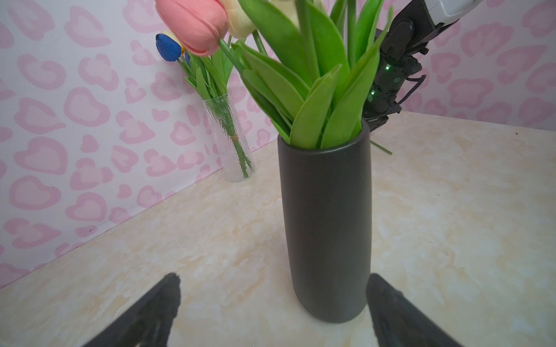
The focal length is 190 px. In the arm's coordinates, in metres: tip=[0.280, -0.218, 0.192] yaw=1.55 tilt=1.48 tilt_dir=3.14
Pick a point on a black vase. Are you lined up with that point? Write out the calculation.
Black vase: pixel (325, 177)
Spot straight below the gripper: below the picture
Error right in the picture ≈ 0.043 m
Error up in the picture ≈ 0.058 m
Picture right, in the arm's axes = (cos(yaw), sin(yaw)) = (cos(1.55), sin(1.55)) = (0.021, 1.000)
Picture up, in the arm's axes = (-sin(yaw), cos(yaw)) = (-1.000, 0.021)
Move = error right * picture right + error up * picture up = 0.043 * (0.021, 1.000) + 0.058 * (-1.000, 0.021) = (-0.057, 0.044) m
Goal = tip + move = (0.280, -0.218) + (-0.057, 0.044) = (0.223, -0.174) m
Length of the move = sqrt((-0.057)^2 + 0.044^2) = 0.072 m
Lined up (within 0.02 m)? 0.072 >= 0.02, so no
